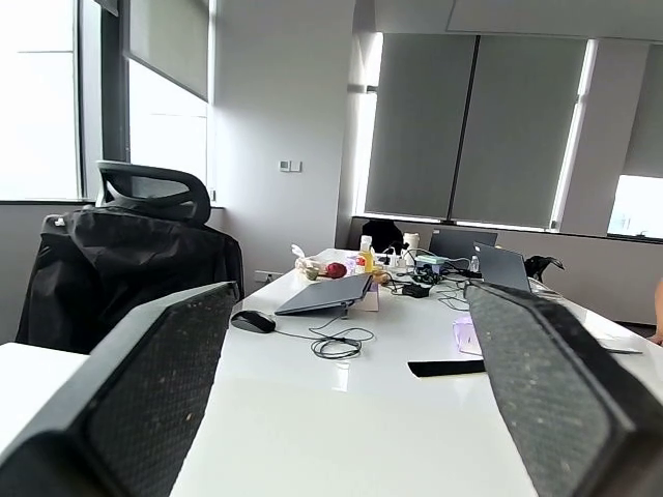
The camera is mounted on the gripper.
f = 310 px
(1) What's the distance from my viewpoint to the surface at (527, 400)?
Solution: 65mm.
(2) Depth reading at the surface at (438, 381)?
Solution: 563mm.
(3) Estimate the camera's range to the surface at (134, 264).
Solution: 684mm.
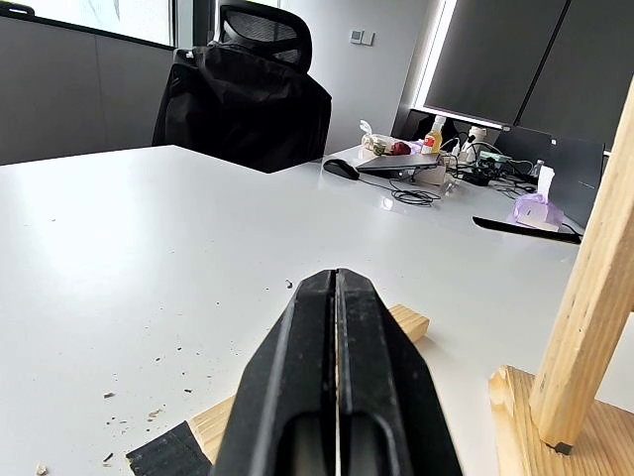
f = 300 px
(4) What's the distance from my viewpoint to the surface at (538, 413)?
Solution: 196mm.
(5) Depth reading at the surface at (174, 18)?
Solution: 1500mm.
(6) Estimate the camera's range to the surface at (97, 47).
Solution: 1030mm.
